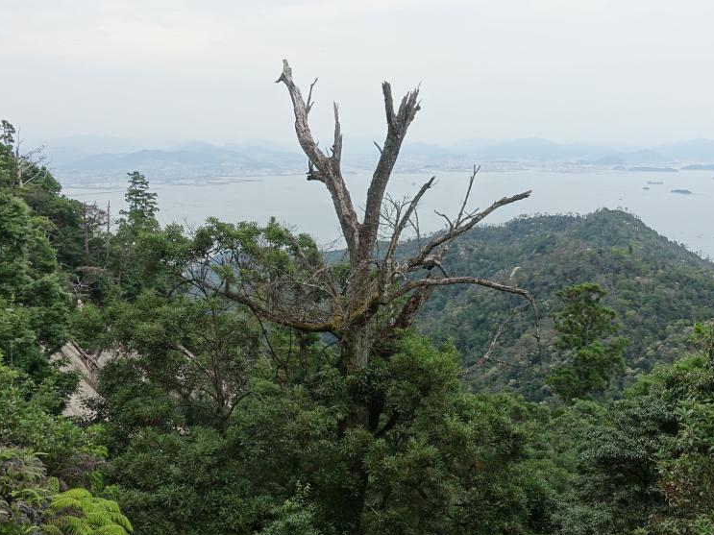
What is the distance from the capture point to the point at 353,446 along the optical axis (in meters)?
7.54

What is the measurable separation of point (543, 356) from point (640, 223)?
44.8 meters

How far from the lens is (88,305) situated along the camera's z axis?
9324mm

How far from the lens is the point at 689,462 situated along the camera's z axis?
5582 millimetres

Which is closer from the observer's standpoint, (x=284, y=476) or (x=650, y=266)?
(x=284, y=476)

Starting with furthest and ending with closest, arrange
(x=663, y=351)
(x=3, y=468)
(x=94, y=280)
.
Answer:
(x=663, y=351) → (x=94, y=280) → (x=3, y=468)

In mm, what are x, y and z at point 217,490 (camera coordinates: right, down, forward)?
(-1842, 2960, 7587)

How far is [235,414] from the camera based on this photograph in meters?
8.96

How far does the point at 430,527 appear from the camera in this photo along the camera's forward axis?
25.6 feet

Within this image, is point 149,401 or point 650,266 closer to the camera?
point 149,401

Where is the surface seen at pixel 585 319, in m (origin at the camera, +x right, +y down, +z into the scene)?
(10.03, 2.28, 24.73)

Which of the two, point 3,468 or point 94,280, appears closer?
point 3,468

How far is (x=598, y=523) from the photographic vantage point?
24.4ft

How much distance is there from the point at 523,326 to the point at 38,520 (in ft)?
116

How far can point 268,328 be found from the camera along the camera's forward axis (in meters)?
11.8

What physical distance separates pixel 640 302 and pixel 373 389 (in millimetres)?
34301

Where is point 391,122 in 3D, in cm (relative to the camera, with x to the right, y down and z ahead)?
(56, -230, 923)

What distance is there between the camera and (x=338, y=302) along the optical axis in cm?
892

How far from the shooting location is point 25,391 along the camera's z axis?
7842 mm

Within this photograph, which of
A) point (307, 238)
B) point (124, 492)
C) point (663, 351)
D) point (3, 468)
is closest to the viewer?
point (3, 468)

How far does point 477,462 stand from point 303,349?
3440 mm

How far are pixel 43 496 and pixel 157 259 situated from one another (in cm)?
463

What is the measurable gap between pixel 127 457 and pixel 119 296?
581 inches
